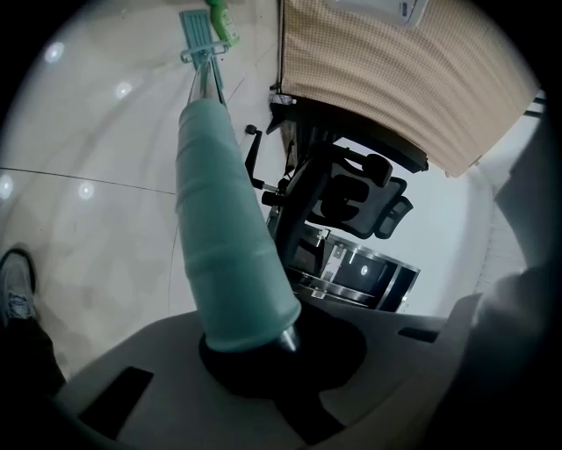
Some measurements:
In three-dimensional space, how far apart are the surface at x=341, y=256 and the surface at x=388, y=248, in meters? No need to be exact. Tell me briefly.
Around 0.9 m, point to point.
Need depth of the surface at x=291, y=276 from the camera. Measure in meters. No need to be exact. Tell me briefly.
Close to 2.4 m.
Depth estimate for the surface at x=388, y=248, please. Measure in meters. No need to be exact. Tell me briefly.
Roughly 2.1 m.
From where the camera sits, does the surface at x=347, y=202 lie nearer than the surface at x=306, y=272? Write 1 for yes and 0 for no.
1
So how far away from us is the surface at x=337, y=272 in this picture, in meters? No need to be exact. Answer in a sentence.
The camera is 2.4 m from the surface at x=337, y=272.
